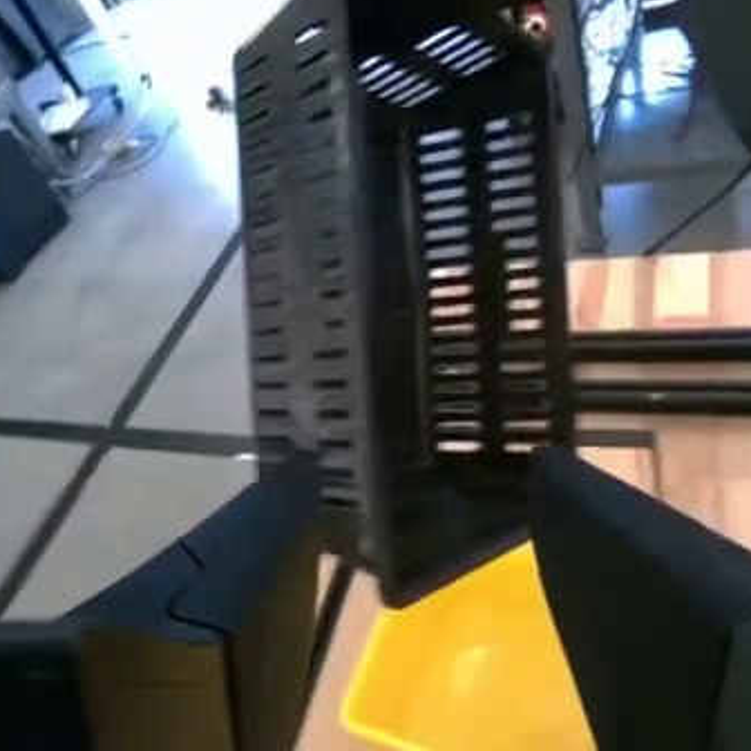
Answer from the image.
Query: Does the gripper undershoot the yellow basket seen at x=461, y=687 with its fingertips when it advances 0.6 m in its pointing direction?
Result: no
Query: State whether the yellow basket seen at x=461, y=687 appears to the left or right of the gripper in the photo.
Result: right
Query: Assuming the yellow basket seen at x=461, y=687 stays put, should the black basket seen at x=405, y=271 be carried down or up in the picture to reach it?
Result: down
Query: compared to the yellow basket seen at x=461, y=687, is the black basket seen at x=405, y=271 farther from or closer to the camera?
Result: closer
